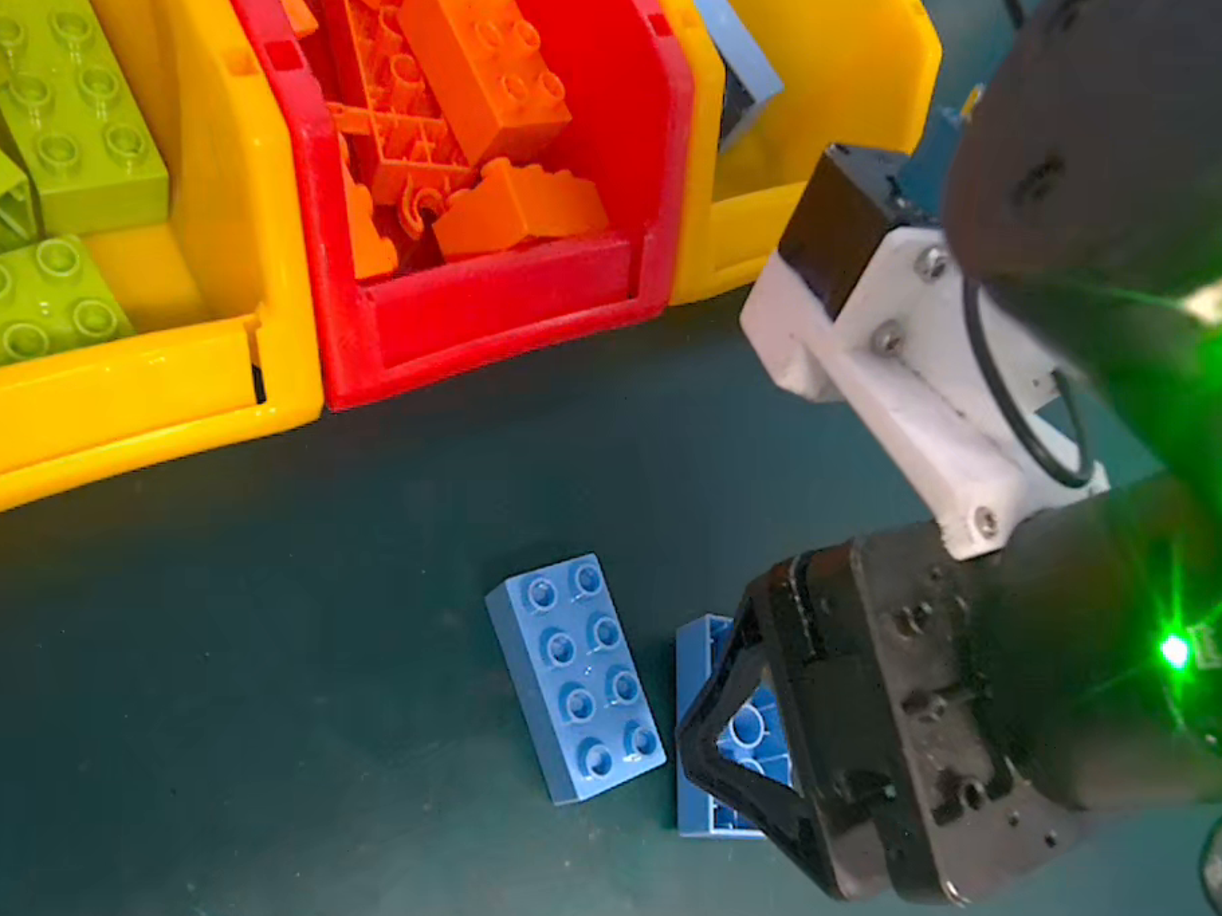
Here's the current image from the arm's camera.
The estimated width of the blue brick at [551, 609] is 35 millimeters.
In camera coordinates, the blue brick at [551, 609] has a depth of 262 millimeters.
